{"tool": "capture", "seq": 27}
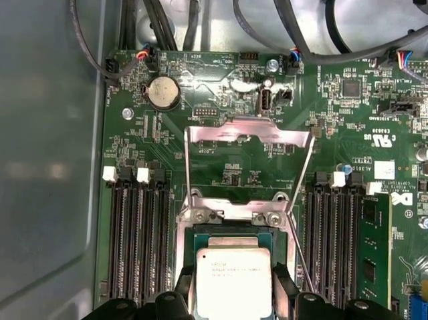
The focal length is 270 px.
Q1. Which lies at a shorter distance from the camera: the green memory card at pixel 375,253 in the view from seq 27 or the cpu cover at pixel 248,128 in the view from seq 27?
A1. The cpu cover.

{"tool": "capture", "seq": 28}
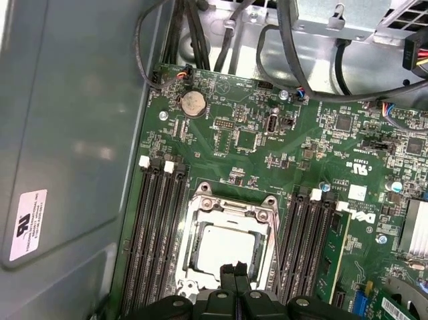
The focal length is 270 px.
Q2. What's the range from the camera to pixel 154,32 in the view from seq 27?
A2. 18.9 cm.

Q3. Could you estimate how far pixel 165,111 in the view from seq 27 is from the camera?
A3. 17.5 cm.

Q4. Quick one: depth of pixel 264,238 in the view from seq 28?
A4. 21.4 cm.

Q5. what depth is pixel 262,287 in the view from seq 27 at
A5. 14.5 cm.

